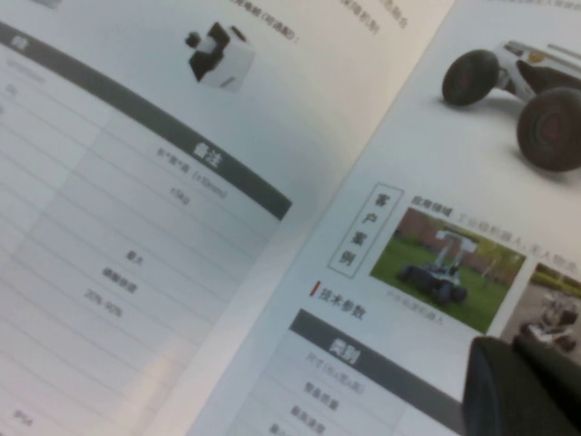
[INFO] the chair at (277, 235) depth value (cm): Chair not found
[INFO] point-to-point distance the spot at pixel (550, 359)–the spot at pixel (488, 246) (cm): 7
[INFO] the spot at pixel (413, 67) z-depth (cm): 20
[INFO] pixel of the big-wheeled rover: (509, 87)
